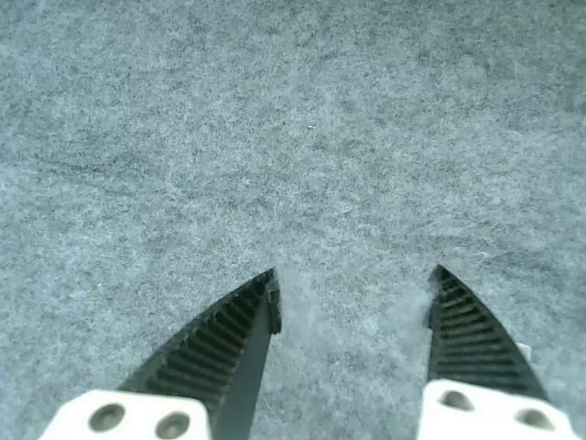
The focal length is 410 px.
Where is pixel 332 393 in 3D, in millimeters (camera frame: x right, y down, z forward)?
(15, 65, 154)

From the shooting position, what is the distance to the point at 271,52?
199 millimetres

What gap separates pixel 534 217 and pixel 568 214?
0.58 inches

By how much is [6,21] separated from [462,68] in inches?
8.89

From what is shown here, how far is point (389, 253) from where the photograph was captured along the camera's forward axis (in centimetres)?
17.0

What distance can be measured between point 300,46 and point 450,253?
119 mm

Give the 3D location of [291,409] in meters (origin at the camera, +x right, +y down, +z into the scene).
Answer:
(0.000, 0.070, 0.153)

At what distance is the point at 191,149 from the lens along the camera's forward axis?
0.604 ft

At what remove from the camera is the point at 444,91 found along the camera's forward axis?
0.631 ft

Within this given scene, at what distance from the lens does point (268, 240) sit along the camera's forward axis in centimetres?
17.1

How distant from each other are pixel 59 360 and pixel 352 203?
0.131 m

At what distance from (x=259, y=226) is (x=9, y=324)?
10.5 centimetres

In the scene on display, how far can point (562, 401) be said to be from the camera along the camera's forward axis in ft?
0.504

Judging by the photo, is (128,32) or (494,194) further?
(128,32)

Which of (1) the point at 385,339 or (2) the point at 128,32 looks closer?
(1) the point at 385,339

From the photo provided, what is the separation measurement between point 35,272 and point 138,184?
0.054m

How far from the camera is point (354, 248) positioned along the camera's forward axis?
17.1 centimetres

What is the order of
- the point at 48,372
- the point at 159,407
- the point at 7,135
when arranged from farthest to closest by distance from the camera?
the point at 7,135 → the point at 48,372 → the point at 159,407

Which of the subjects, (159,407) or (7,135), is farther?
(7,135)

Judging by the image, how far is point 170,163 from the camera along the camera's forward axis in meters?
0.182

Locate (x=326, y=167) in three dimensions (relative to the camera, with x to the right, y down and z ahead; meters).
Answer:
(0.015, -0.023, 0.182)

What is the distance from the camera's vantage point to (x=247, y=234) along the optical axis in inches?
6.79

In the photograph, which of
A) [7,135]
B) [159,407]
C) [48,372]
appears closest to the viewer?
[159,407]
